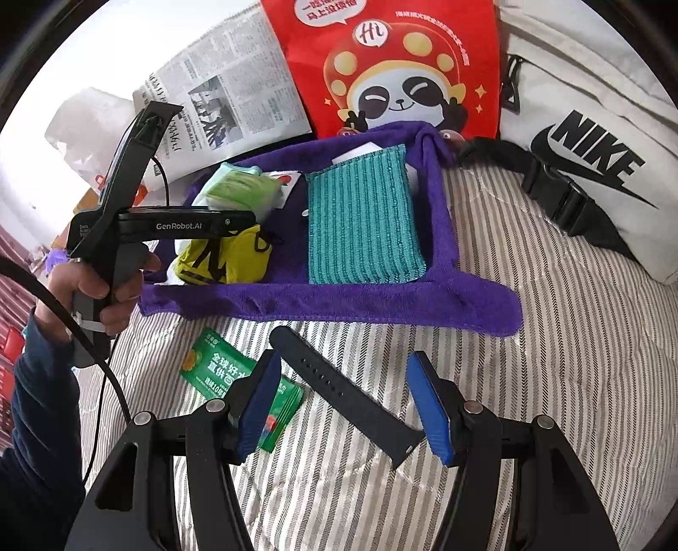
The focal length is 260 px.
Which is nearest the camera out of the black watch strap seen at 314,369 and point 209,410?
point 209,410
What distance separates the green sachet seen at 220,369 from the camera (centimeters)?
approximately 19.6 centimeters
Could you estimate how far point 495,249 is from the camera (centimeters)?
approximately 18.8 centimeters
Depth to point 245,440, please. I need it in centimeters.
approximately 6.6 centimeters
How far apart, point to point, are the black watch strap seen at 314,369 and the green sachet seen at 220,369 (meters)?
approximately 0.086 meters
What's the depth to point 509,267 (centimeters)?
approximately 17.6 centimeters
